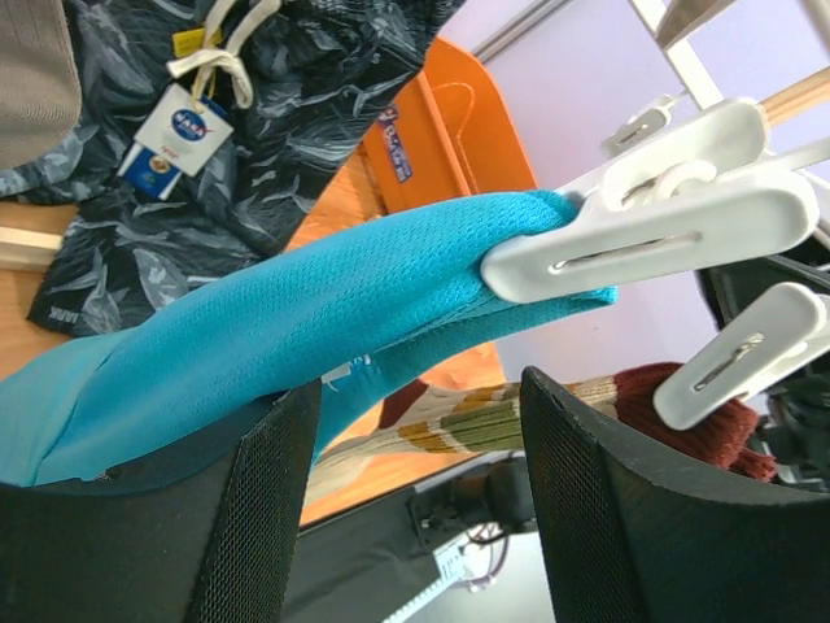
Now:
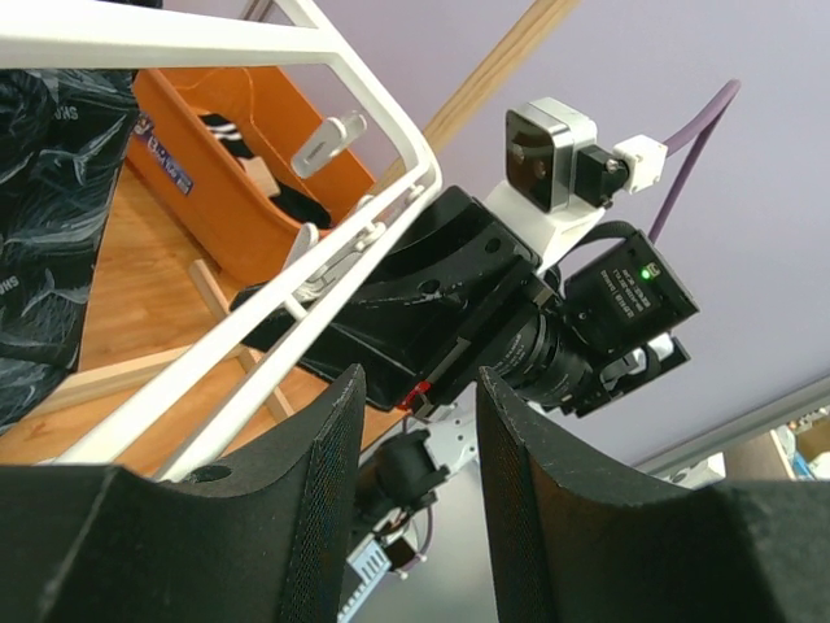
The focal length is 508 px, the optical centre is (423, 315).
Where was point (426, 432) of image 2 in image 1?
hidden
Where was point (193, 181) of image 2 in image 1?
[412, 171]
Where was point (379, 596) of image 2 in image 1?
[449, 597]
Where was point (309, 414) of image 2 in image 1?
on the gripper
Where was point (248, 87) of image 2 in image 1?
[467, 107]
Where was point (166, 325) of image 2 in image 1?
hidden
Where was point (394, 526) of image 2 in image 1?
[487, 538]
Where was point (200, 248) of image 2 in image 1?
hidden
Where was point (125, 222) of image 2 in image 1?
[342, 188]
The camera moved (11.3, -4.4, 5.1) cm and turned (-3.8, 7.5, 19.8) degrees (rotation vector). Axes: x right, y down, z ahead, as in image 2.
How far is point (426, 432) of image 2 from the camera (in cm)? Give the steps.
In image 1: hidden, so can't triangulate
Depth by eye ≈ 58.5 cm
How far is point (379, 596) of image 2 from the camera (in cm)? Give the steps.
In image 1: (449, 597)
Lens distortion: small
With the camera's turn undone = (449, 597) rotated by (3.8, -7.5, -19.8) degrees = (469, 539)
Disparity in x = 469 - 379 = 90 px
Pixels from centre = 469 - 423 = 46 px
Depth = (focal length · move right - pixels from centre · move ahead) / disparity = (508 · 11.3 - 46 · 5.1) / 90 = (5740.4 - 234.6) / 90 = 5505.8 / 90 = 61.2 cm
